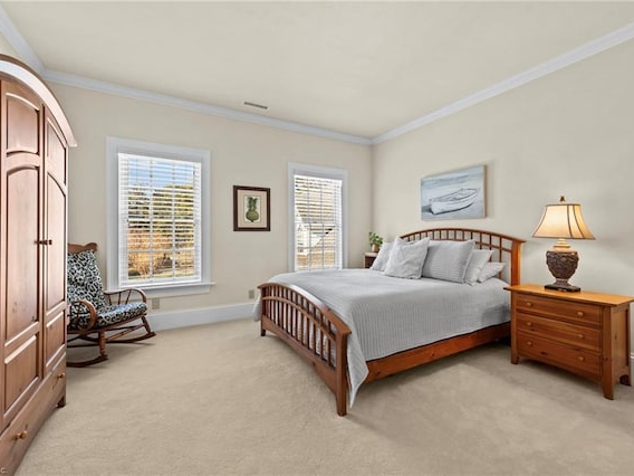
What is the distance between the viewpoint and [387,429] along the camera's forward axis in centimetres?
185

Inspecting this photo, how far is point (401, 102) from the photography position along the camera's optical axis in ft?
12.8

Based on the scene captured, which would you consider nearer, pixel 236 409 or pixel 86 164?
pixel 236 409

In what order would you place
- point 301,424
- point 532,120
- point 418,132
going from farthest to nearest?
point 418,132 → point 532,120 → point 301,424

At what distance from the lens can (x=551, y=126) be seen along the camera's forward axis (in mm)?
2987

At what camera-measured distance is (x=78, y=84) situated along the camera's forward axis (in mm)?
3436

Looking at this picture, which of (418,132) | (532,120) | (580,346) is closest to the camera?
(580,346)

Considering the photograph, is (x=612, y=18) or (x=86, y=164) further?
(x=86, y=164)

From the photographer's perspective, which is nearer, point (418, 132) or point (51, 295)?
point (51, 295)

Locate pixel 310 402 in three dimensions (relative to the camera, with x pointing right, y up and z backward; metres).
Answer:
(-0.04, -1.13, -2.16)

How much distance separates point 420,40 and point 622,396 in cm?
312

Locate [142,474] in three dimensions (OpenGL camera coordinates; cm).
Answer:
(-85, -115, -155)

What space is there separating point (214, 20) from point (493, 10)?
2.10 meters

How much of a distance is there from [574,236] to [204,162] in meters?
4.00

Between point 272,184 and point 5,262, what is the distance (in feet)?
11.0

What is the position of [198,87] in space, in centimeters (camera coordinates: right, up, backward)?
(-135, 171, -360)

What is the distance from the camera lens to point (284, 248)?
4682 millimetres

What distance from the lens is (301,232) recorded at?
16.0ft

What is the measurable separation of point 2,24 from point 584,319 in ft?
16.2

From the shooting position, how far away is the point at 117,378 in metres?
2.58

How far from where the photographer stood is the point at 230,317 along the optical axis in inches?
167

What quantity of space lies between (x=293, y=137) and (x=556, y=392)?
4.17 meters

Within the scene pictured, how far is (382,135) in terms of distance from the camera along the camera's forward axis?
516cm
